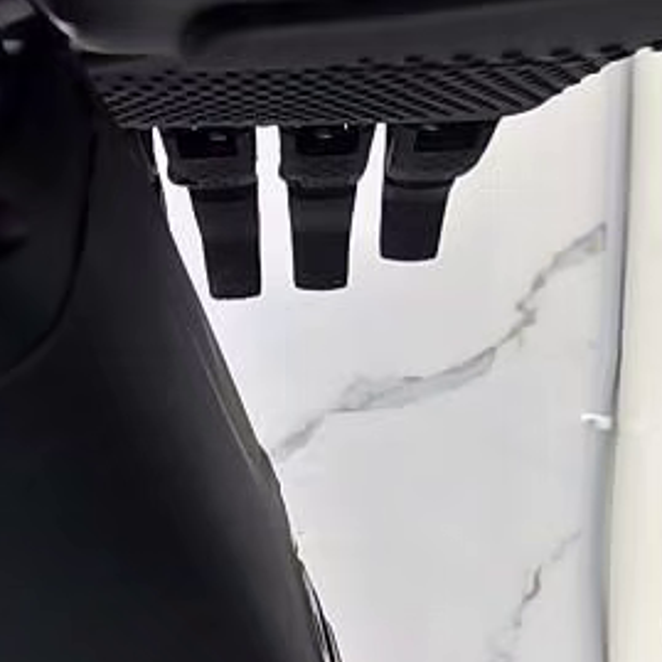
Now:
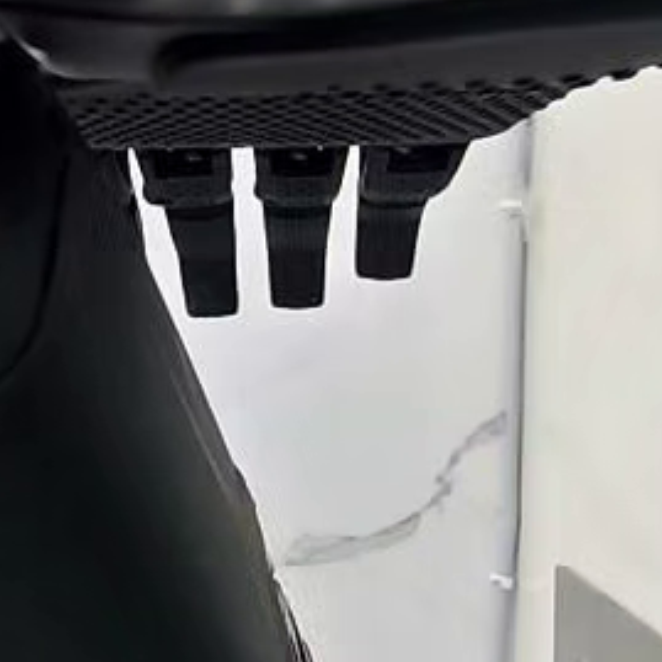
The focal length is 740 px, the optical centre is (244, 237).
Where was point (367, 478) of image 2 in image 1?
[433, 314]
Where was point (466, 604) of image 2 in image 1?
[552, 448]
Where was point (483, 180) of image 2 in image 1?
out of view
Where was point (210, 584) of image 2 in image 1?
on the gripper
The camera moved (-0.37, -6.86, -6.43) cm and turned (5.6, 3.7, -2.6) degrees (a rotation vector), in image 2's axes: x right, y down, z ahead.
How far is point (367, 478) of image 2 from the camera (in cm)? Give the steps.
In image 1: (433, 314)
Lens distortion: small
With the camera's turn undone = (433, 314) rotated by (-5.6, -3.7, 2.6) degrees = (380, 394)
Shift in y = 394 − 478 = -84 px
Pixels from centre = 394 − 237 = 157 px
Depth = (focal length × move down − pixels from centre × move ahead) / shift = (740 × (-6.86) − 157 × (-6.43)) / (-84) = (-5076.4 − (-1009.51)) / (-84) = -4066.89 / (-84) = 48.4 cm
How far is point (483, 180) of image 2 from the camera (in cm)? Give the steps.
In image 1: out of view, so can't triangulate
Estimated depth ≈ 48.9 cm
